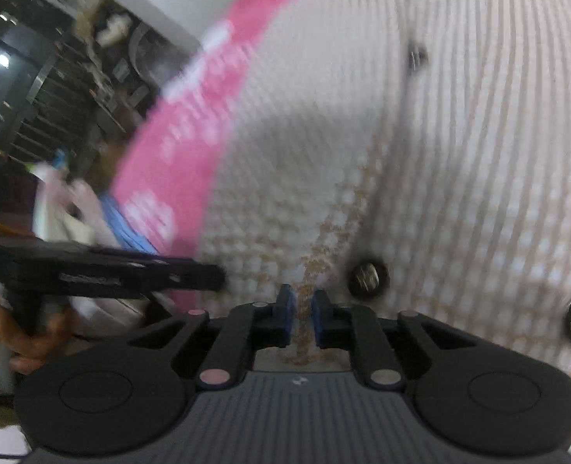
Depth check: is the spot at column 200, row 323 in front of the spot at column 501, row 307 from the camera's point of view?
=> yep
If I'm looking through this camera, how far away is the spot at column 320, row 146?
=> I'd say 18 centimetres.
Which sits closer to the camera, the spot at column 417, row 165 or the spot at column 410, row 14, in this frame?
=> The spot at column 417, row 165, I think.
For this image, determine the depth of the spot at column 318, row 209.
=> It's 17 centimetres away.
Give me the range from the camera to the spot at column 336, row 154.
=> Approximately 18 centimetres.
